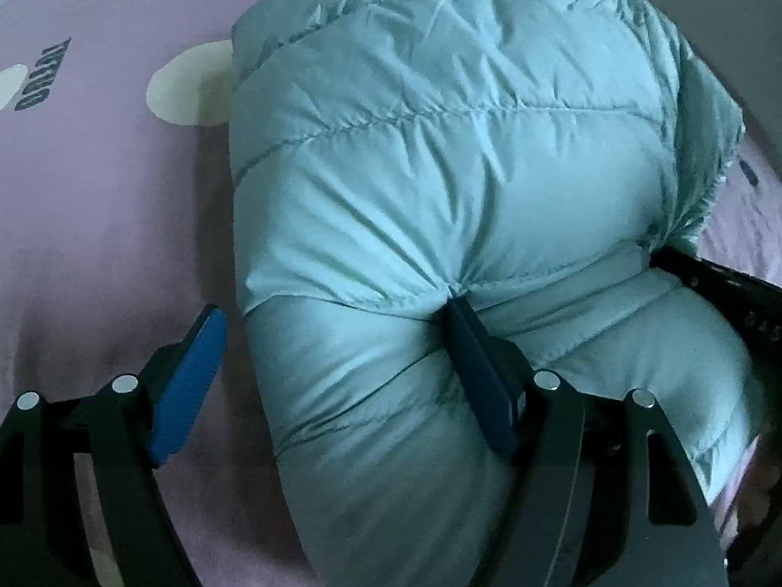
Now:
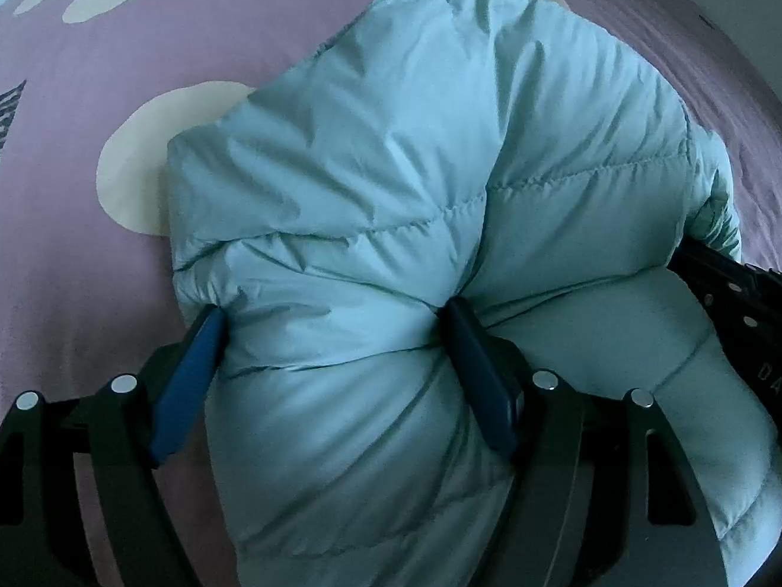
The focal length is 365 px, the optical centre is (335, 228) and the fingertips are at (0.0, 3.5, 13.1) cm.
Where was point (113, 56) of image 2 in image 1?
[153, 23]
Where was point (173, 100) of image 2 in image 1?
[207, 51]
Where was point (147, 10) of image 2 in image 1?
out of view
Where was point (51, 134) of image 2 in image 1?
[98, 75]
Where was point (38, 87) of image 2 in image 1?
[83, 43]
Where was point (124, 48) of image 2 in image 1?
[162, 18]
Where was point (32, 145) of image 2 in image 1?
[80, 83]
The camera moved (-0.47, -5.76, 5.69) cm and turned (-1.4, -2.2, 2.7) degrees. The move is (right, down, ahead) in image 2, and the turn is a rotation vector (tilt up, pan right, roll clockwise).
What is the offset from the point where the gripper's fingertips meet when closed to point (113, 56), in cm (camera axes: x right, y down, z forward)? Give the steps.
Match in image 1: (153, 23)
Lens distortion: significant, but it mostly cancels in the depth
Without the rotation = (153, 23) rotated by (1.4, 2.2, -2.7) degrees = (158, 24)
Parallax in x = 158 - 113 = 45 px
Pixels from centre = 158 - 335 = -177 px
Depth = (focal length × move right - pixels from centre × move ahead) / parallax = (365 × (-0.47) - (-177) × 5.69) / 45 = (-171.55 - (-1007.13)) / 45 = 835.58 / 45 = 18.6 cm
Right of the camera ≈ -14.5 cm
Down from the camera ≈ -11.2 cm
Offset = (right, down, depth) - fingertips = (-14.5, -11.2, 18.6) - (0.0, 3.5, 13.1) = (-14.5, -14.7, 5.5) cm
Is that point where the fingertips would close? no
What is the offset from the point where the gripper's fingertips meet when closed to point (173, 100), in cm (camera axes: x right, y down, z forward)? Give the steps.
Match in image 1: (207, 51)
Lens distortion: too large to triangulate
Depth by eye ≈ 16.7 cm
Right of the camera ≈ -8.4 cm
Down from the camera ≈ -6.6 cm
Offset = (right, down, depth) - fingertips = (-8.4, -6.6, 16.7) - (0.0, 3.5, 13.1) = (-8.4, -10.1, 3.6) cm
Is that point where the fingertips would close? no
